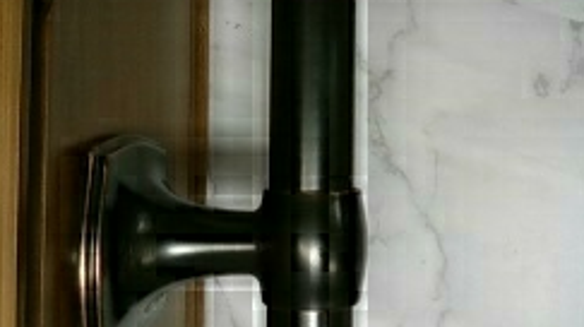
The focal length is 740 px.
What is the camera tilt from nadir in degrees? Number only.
10

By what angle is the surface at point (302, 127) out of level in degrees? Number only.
3

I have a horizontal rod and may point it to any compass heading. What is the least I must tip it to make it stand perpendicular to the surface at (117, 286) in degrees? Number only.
29

